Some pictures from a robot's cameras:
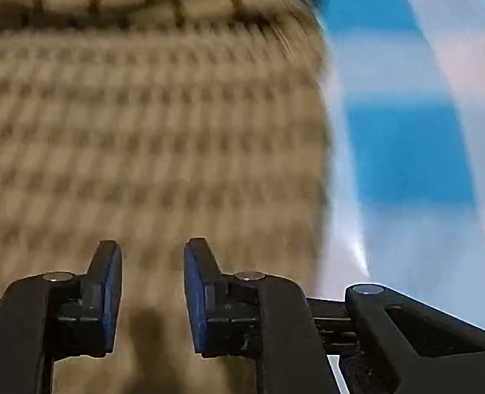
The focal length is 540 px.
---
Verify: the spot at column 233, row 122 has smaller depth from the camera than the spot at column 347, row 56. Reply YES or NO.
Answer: YES.
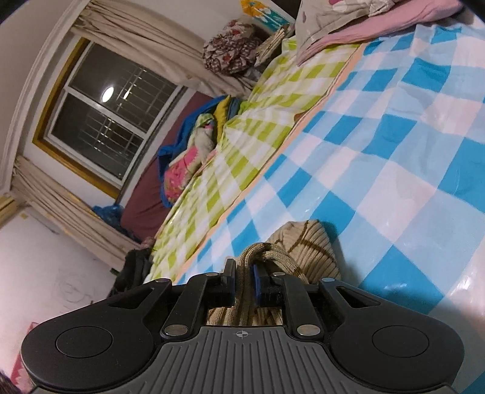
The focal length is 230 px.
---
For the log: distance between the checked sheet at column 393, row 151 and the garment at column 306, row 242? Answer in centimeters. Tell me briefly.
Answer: Somewhere around 11.9 cm.
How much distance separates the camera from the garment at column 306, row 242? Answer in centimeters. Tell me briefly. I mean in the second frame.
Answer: Estimated at 16.0 cm.
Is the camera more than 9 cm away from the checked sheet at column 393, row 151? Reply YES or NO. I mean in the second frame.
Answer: YES.
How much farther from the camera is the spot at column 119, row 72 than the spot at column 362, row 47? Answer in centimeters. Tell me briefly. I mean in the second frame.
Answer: Close to 142.3 cm.
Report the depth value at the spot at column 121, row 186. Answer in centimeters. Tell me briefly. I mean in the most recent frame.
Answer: The depth is 223.2 cm.
